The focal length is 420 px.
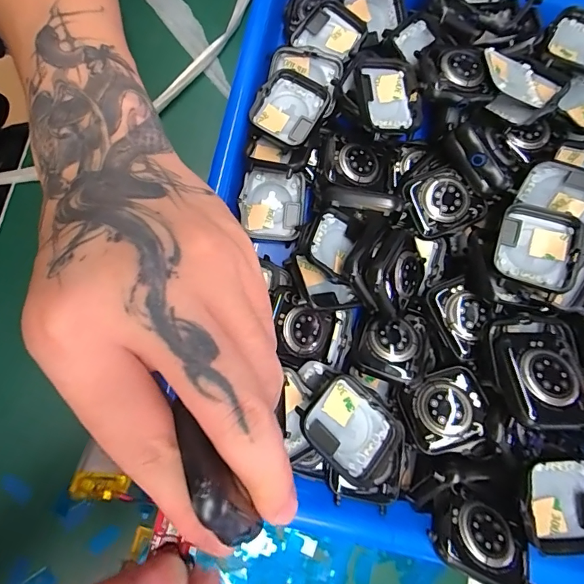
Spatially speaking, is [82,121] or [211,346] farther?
[82,121]

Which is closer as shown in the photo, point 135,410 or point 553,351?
point 135,410

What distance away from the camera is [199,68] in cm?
24.6

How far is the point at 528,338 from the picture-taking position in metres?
0.226

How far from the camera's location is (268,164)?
0.227m

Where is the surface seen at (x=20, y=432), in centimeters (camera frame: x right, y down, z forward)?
(-15.1, 7.5, 23.1)

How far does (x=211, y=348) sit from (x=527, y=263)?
0.623ft

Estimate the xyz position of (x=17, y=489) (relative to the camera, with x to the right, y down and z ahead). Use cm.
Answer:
(-14.8, 10.3, 22.9)

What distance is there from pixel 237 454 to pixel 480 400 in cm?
15.8

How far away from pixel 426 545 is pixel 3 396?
232mm

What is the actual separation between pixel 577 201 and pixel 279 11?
0.211 metres

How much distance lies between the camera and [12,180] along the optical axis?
230 mm

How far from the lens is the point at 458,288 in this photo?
0.791 feet

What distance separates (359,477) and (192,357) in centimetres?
14.0

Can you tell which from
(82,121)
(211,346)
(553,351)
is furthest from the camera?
(553,351)

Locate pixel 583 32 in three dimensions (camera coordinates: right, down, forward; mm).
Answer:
(169, -153, 244)

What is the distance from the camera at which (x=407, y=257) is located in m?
0.230

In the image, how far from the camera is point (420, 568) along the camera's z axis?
0.259 metres

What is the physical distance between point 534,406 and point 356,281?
94mm

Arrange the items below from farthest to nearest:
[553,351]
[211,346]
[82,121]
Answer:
1. [553,351]
2. [82,121]
3. [211,346]

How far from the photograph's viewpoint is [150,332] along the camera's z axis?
0.363 feet

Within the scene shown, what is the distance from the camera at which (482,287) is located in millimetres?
234
